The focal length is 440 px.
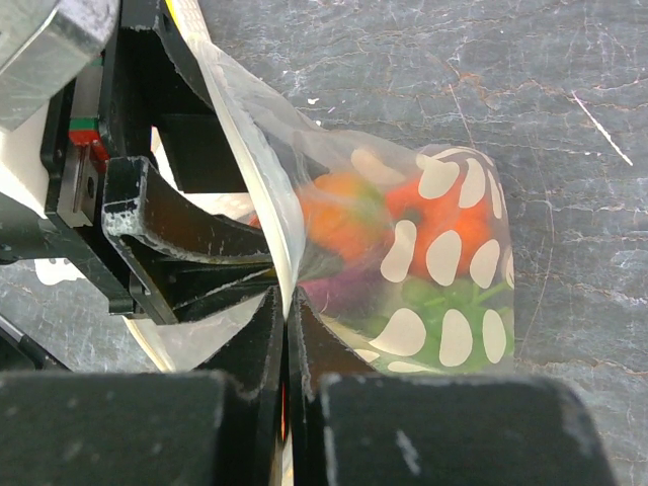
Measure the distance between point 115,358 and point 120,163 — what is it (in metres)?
0.381

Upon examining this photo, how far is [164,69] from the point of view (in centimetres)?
14.7

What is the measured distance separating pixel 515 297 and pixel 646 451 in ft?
0.386

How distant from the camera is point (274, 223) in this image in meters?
0.134

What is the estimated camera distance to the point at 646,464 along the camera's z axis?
287mm

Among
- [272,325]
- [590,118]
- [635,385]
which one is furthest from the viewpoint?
[590,118]

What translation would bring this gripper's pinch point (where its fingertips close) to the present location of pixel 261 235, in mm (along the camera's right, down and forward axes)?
(-11, -20, 20)

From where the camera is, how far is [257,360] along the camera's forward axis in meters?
0.083

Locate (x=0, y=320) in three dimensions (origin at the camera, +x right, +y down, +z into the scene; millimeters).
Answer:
(-385, 92, 489)

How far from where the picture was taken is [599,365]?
30.4 centimetres

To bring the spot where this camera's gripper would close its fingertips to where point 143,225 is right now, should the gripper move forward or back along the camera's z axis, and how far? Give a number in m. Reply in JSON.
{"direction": "back", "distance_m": 0.041}

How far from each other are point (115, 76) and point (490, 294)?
0.265 m

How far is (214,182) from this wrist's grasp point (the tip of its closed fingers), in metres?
0.087

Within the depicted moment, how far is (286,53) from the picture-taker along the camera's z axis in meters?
0.429

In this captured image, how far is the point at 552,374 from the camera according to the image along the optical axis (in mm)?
311

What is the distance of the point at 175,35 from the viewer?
14.8cm

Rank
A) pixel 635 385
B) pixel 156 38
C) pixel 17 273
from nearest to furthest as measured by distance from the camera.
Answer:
pixel 156 38 < pixel 635 385 < pixel 17 273

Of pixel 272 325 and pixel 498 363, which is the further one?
pixel 498 363

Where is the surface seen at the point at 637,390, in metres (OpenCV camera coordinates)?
(0.201, 0.095, 0.295)

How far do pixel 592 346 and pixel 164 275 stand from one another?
290 mm

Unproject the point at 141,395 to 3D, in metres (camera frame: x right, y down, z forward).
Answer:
(-0.014, 0.012, 0.032)

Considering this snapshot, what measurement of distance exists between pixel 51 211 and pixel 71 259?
2.9cm

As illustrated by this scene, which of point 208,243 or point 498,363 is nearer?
point 208,243

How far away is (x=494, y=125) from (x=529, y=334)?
16.2cm

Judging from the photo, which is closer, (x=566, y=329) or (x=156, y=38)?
(x=156, y=38)

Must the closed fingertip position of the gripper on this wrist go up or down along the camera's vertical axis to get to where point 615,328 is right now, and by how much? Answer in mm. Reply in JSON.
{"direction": "down", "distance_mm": 40}

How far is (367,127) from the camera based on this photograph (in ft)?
1.273
